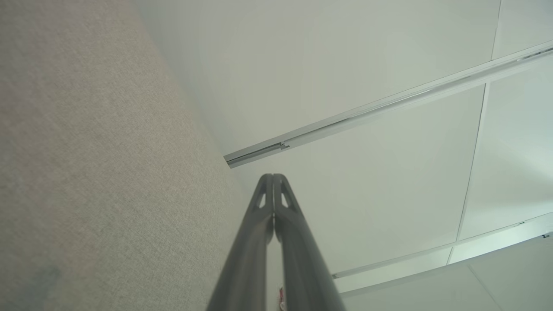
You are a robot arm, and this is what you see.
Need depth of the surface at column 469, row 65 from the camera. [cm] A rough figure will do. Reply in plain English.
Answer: In camera coordinates, the surface at column 469, row 65 has a depth of 52 centimeters.
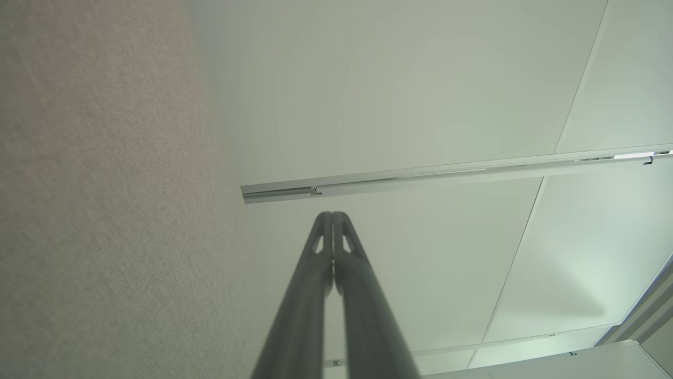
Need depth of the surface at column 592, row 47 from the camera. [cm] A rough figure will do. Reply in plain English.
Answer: In camera coordinates, the surface at column 592, row 47 has a depth of 46 centimeters.
